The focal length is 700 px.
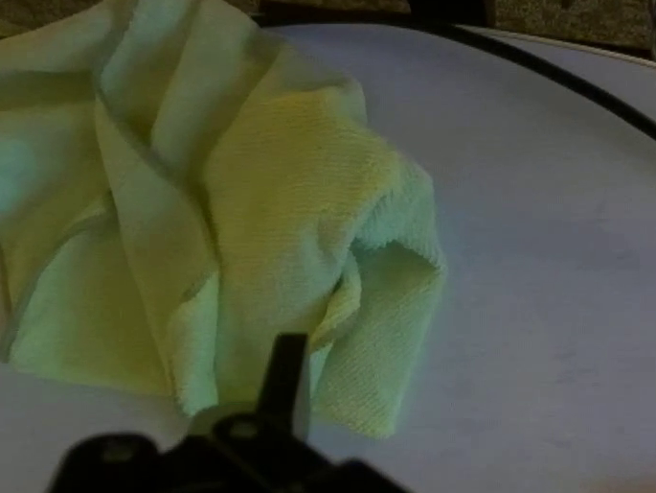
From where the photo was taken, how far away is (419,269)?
0.31 m

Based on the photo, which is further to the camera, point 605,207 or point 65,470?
point 605,207

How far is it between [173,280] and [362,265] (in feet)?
0.28

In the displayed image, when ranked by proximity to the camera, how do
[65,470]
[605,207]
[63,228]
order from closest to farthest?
1. [65,470]
2. [605,207]
3. [63,228]

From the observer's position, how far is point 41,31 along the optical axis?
0.34m

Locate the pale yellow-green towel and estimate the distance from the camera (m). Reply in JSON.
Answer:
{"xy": [181, 199], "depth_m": 0.323}

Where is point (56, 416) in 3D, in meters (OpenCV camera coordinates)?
(-0.139, 0.087, 0.367)

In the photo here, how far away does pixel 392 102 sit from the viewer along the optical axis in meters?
0.32

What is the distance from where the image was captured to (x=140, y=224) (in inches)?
13.10

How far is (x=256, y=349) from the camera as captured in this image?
0.32 meters

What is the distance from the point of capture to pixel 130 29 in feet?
1.08

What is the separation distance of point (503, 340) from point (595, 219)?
0.07m

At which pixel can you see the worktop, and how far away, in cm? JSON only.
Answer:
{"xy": [564, 277], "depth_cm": 29.9}

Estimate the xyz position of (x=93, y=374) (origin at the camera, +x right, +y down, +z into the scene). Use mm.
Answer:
(-118, 65, 361)

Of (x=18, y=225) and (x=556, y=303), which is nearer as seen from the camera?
(x=556, y=303)

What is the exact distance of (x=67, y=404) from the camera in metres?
0.37

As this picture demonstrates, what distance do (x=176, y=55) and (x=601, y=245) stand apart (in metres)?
0.21

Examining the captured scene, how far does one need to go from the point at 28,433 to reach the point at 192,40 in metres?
0.22

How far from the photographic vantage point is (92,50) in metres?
0.34
